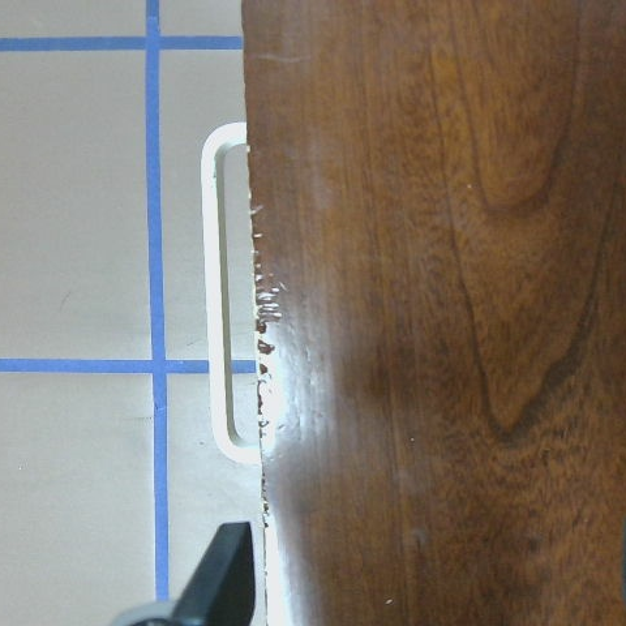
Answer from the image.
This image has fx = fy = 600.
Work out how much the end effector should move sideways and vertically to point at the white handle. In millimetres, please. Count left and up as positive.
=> (89, 129)
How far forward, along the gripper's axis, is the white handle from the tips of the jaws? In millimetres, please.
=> 149
